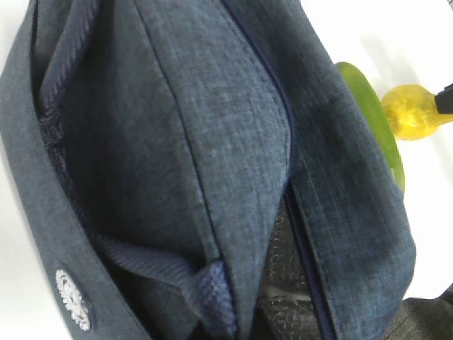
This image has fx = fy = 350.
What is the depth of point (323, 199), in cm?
14.3
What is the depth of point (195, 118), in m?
0.109
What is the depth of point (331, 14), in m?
0.456
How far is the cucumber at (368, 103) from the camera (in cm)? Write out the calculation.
Actual span ~ 12.4 cm
Edges: (348, 63), (404, 172)
Apparent span = sqrt((404 - 348)**2 + (172 - 63)**2) = 123 px
Distance from the camera = focal length * actual span / apparent span = 350 * 12.4 / 123 = 35.3 cm
